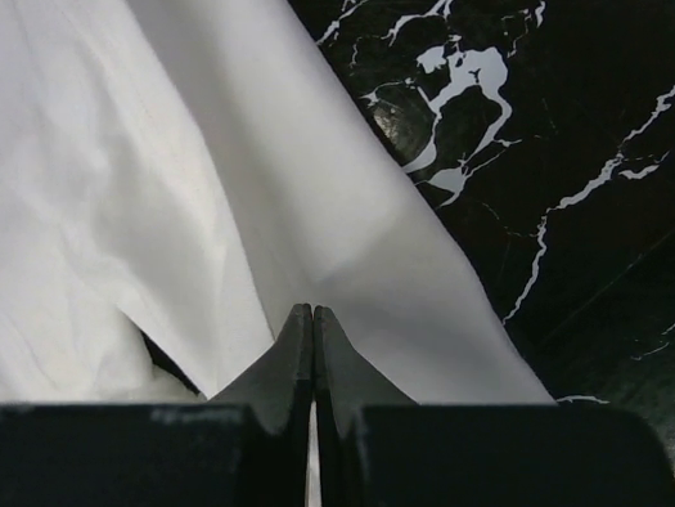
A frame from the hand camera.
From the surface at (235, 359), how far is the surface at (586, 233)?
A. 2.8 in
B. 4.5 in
B
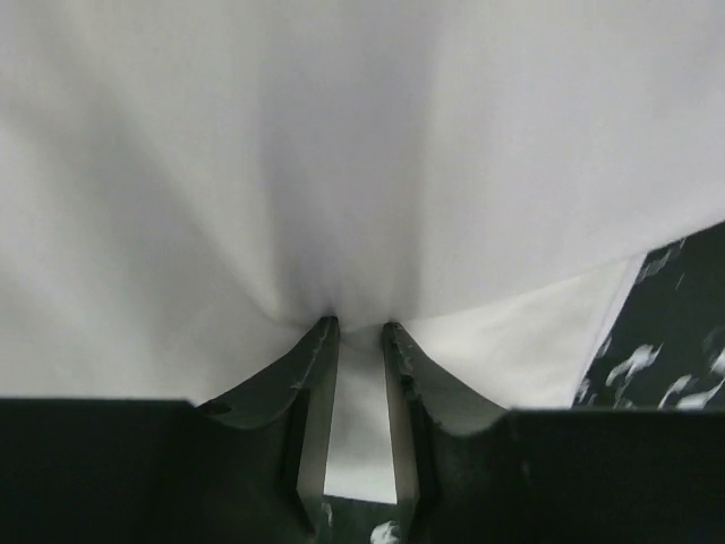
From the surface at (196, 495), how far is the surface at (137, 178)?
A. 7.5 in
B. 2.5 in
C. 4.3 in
C
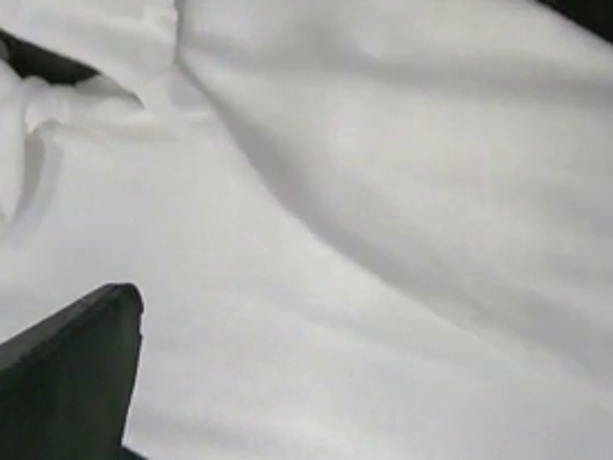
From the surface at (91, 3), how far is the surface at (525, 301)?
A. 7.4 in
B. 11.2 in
A
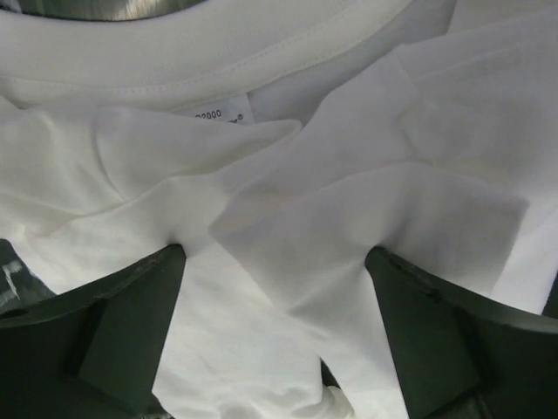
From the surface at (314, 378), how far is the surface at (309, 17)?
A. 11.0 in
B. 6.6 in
B
